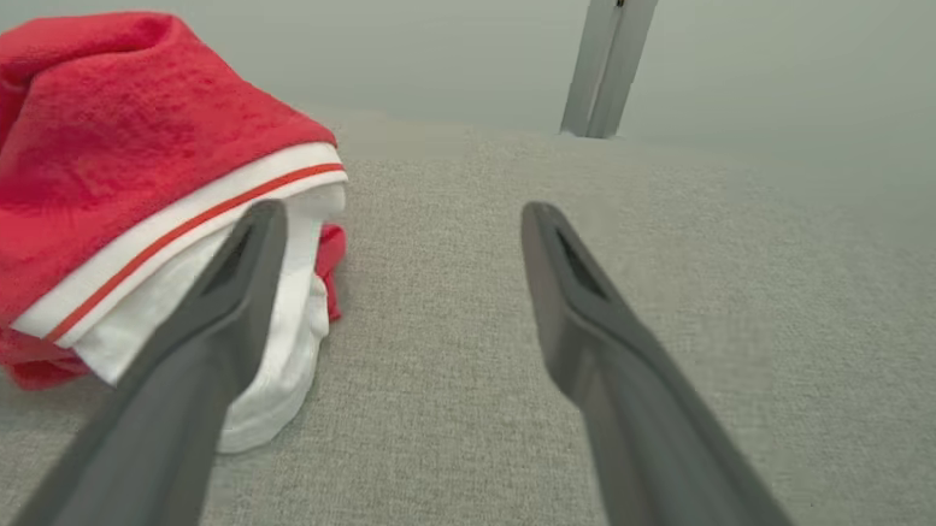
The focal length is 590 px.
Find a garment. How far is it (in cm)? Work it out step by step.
Location: (99, 173)
Edge pixels: (93, 373), (194, 35)
Size in pixels = √((194 - 93)² + (373 - 35)²) = 353 px
Physical size ≈ 12.4 cm
Depth = focal length × physical size / size in pixels = 590 × 12.4 / 353 = 20.7 cm
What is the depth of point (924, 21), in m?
0.673
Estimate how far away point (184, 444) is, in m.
0.067
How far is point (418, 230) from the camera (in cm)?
33.4
